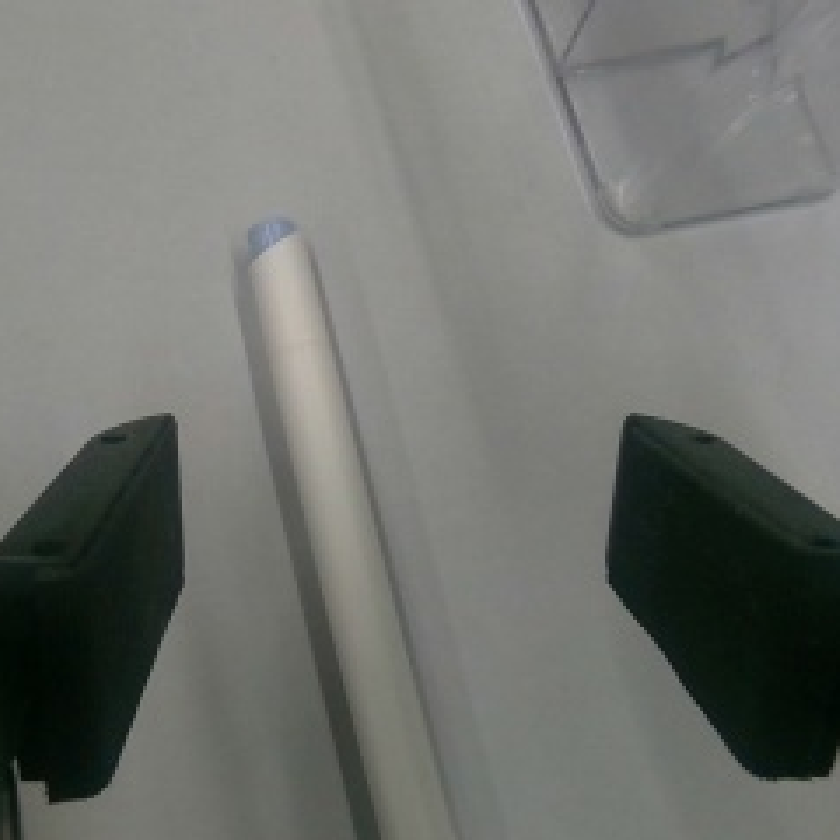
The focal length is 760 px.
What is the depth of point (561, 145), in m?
0.176
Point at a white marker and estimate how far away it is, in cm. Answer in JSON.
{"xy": [397, 757], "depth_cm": 13.8}
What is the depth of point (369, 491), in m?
0.153
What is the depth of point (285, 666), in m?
0.144
